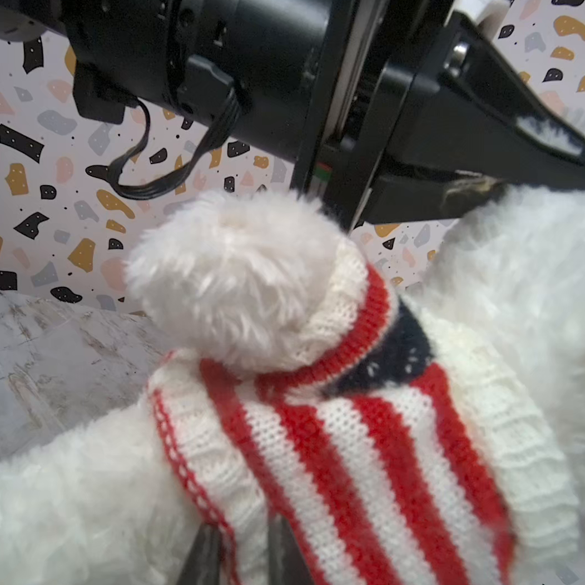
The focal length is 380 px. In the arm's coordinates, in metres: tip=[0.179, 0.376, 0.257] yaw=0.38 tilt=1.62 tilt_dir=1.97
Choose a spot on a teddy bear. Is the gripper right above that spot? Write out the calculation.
Teddy bear: at (521, 416)
Spot straight below the gripper: (240, 534)
Gap right in the picture ~ 0.050 m
Gap up in the picture ~ 0.010 m
Picture right, in the arm's axes = (cos(yaw), sin(yaw)) = (cos(0.38), sin(0.38)) = (0.929, 0.371)
Picture up, in the arm's axes = (-sin(yaw), cos(yaw)) = (-0.371, 0.929)
Move = gap right * picture right + gap up * picture up = 0.050 * (0.929, 0.371) + 0.010 * (-0.371, 0.929) = (0.043, 0.028) m
Goal = tip + move = (0.179, 0.376) + (0.043, 0.028) = (0.222, 0.404) m
Length of the move = sqrt(0.043**2 + 0.028**2) = 0.051 m
Lined up (within 0.02 m)? 0.051 >= 0.02, so no
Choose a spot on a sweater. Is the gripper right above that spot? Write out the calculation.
Sweater: at (395, 444)
Spot straight below the gripper: (240, 534)
Gap right in the picture ~ 0.025 m
Gap up in the picture ~ 0.008 m
Picture right, in the arm's axes = (cos(yaw), sin(yaw)) = (cos(0.38), sin(0.38)) = (0.929, 0.371)
Picture up, in the arm's axes = (-sin(yaw), cos(yaw)) = (-0.371, 0.929)
Move = gap right * picture right + gap up * picture up = 0.025 * (0.929, 0.371) + 0.008 * (-0.371, 0.929) = (0.020, 0.017) m
Goal = tip + move = (0.179, 0.376) + (0.020, 0.017) = (0.199, 0.393) m
Length of the move = sqrt(0.020**2 + 0.017**2) = 0.026 m
Lined up (within 0.02 m)? 0.026 >= 0.02, so no
